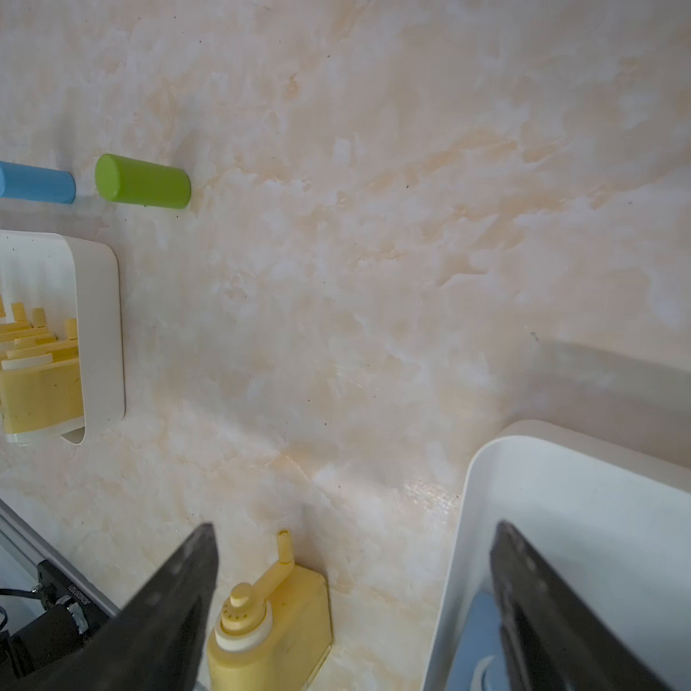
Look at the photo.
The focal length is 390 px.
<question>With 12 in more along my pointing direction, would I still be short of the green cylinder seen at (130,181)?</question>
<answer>No.</answer>
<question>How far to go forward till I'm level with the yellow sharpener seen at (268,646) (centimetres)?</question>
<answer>6.6 cm.</answer>
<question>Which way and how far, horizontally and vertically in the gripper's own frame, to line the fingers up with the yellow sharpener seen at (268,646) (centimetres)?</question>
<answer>5.2 cm to the left, then 17.4 cm down.</answer>
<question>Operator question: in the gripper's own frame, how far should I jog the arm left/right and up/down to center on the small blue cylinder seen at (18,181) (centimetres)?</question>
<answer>30.2 cm to the left, then 4.7 cm up.</answer>
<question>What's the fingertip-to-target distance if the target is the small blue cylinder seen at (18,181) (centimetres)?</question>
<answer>42.7 cm.</answer>
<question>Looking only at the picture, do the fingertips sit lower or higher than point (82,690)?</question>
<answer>Higher.</answer>
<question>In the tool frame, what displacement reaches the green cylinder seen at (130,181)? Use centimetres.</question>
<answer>15.5 cm to the left, then 5.6 cm up, then 21.6 cm forward.</answer>
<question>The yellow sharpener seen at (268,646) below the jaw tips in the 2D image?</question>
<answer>Yes.</answer>
